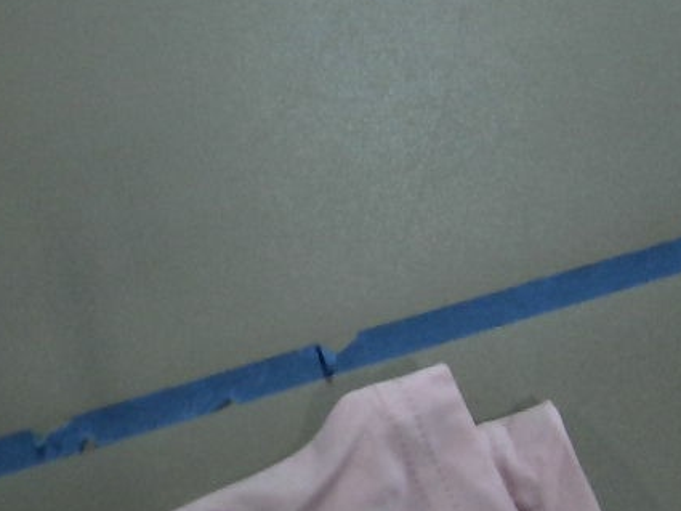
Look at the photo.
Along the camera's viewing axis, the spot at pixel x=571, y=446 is 18.9 centimetres out.
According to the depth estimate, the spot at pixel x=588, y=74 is 23.6 centimetres from the camera.
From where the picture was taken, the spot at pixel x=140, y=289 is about 20.8 centimetres away.
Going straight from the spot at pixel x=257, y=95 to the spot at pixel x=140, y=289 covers 7.1 centimetres.
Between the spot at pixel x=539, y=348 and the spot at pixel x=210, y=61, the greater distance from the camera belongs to the spot at pixel x=210, y=61.
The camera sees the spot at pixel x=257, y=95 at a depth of 23.2 centimetres.
